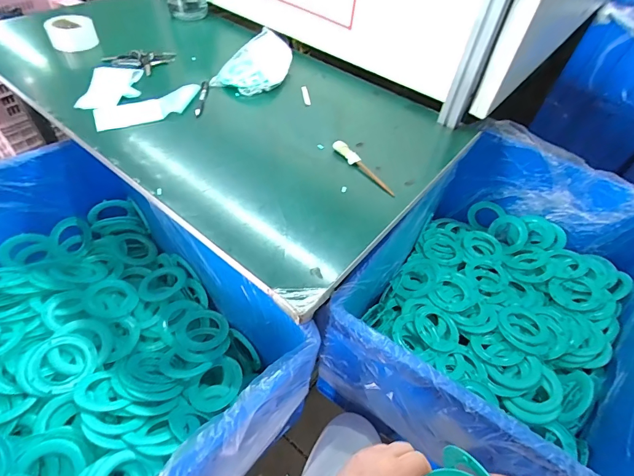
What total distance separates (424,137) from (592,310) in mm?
564

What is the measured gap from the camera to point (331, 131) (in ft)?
3.329

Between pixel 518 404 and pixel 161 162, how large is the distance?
1.260m

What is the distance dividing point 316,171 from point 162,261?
0.506 m

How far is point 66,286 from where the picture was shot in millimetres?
789

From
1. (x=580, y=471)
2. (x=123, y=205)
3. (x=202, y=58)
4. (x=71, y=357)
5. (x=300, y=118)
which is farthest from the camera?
(x=202, y=58)

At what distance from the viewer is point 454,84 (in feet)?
2.462

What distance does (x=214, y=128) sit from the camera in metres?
1.218

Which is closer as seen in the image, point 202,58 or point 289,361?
point 289,361

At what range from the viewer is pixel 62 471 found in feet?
1.966

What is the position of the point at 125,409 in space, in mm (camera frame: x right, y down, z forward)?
(-334, 298, 639)

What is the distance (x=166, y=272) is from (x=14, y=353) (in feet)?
1.026

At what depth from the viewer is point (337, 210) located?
1145 millimetres

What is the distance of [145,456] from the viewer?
58.9cm

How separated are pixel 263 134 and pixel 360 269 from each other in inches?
27.78

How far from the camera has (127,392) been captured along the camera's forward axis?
660 millimetres

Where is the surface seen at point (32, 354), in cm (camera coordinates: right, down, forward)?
(-52.6, 21.5, 67.9)

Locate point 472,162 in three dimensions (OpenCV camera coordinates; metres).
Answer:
(0.423, -0.207, 1.001)

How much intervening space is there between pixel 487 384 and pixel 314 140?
0.749 meters

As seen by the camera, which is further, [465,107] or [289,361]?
[465,107]

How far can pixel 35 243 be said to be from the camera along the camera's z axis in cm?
82.6

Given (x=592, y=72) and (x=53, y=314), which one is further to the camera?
(x=592, y=72)

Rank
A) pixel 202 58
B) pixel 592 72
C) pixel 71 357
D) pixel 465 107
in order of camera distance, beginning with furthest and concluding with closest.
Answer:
1. pixel 592 72
2. pixel 202 58
3. pixel 465 107
4. pixel 71 357
